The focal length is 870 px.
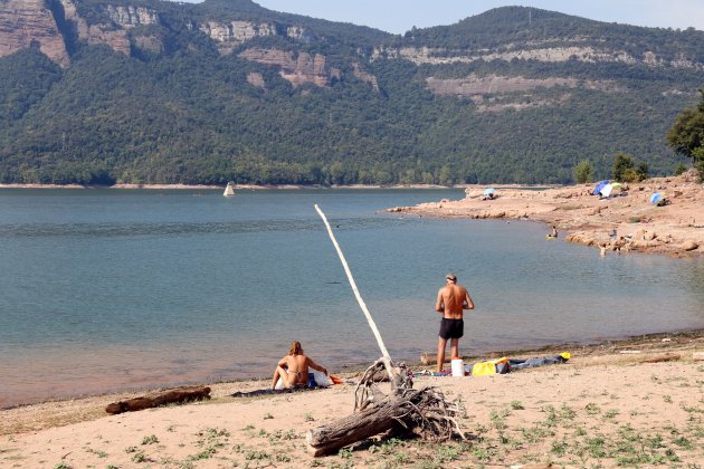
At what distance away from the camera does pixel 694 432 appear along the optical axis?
1028 centimetres

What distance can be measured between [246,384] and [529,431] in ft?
26.0

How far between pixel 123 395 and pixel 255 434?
22.3 ft

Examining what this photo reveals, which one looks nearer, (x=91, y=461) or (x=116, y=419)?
(x=91, y=461)

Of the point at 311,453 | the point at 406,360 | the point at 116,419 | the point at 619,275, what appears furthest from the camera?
the point at 619,275

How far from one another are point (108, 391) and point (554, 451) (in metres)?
10.7

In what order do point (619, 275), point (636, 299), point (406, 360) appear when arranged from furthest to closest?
point (619, 275) > point (636, 299) > point (406, 360)

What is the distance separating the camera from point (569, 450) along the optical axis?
32.2 ft

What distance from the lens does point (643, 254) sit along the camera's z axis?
45.9 metres

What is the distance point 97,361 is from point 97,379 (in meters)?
2.23

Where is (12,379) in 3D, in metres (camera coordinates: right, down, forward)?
(-7.47, 3.19, 19.08)

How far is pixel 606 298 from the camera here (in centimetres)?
3112

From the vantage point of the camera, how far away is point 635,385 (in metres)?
12.8

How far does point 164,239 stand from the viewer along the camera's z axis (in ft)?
218

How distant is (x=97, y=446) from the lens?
1063cm

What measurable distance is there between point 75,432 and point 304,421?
303 centimetres

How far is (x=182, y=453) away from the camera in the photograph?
33.4ft

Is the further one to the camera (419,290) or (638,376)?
(419,290)

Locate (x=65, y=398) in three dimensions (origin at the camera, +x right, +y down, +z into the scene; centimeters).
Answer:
(-561, 320, 1695)

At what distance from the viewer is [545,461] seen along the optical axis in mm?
9461

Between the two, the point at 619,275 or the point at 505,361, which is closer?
the point at 505,361

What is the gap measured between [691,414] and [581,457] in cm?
236

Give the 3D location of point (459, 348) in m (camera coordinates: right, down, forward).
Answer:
(2.72, 2.89, 21.84)
